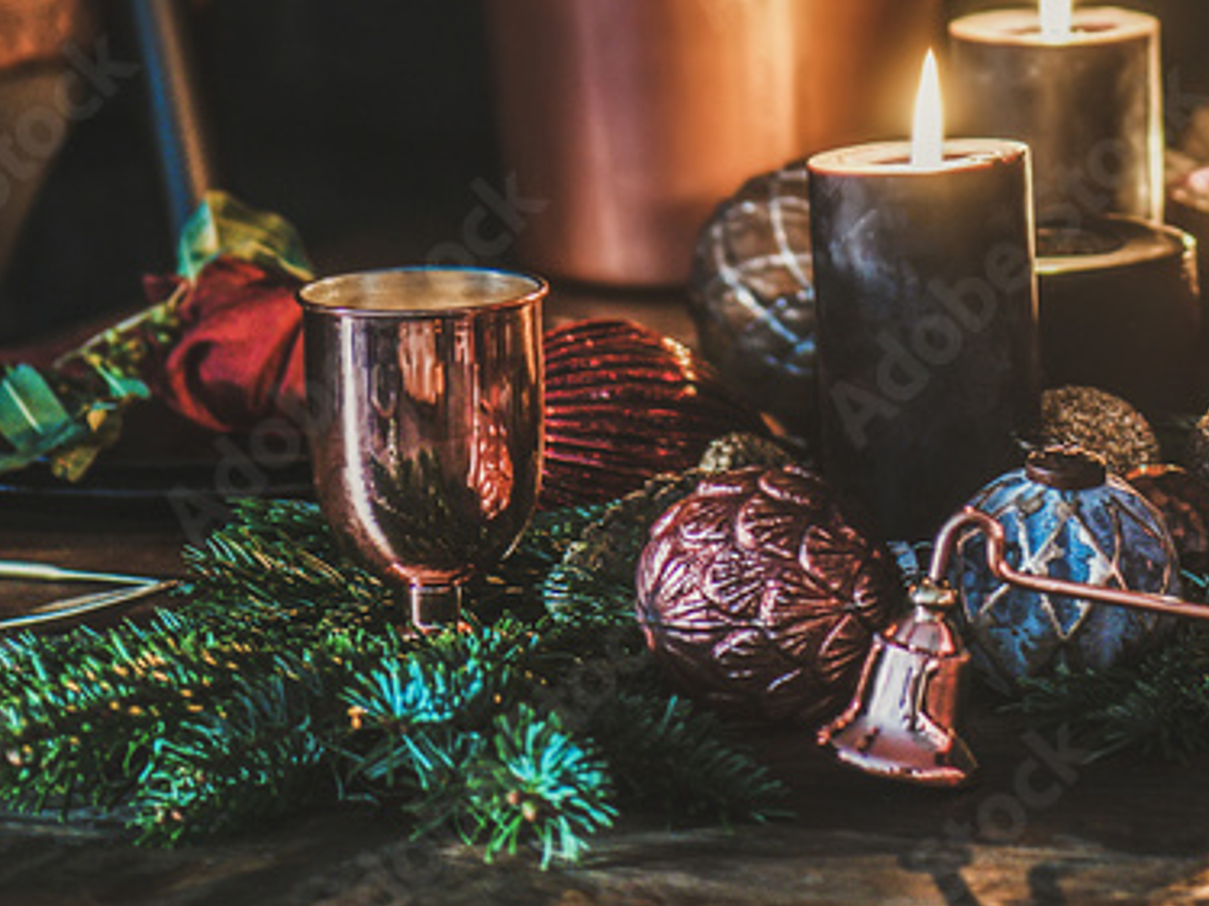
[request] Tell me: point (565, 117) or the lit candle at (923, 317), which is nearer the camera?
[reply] the lit candle at (923, 317)
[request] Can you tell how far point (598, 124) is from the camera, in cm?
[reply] about 186.2 cm
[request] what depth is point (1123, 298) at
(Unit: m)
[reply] about 1.548 m
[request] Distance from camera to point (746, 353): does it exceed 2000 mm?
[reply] no
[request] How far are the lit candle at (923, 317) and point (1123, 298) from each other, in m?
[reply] about 0.115 m
